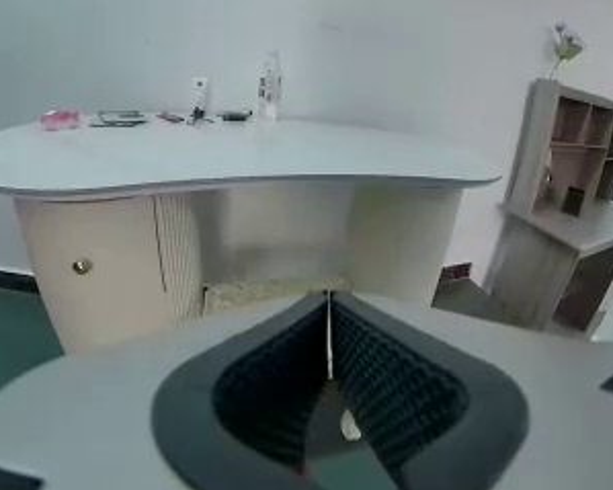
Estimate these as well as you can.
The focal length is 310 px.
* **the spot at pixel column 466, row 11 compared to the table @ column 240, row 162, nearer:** the table @ column 240, row 162
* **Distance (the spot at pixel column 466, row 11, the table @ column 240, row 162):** 1.024 meters
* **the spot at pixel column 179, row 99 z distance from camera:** 0.811 meters
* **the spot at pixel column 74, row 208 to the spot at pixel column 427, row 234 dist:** 0.683 meters
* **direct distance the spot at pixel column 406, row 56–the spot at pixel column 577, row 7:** 1.061 meters
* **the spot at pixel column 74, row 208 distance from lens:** 0.413 meters
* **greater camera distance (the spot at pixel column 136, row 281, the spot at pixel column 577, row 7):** the spot at pixel column 577, row 7
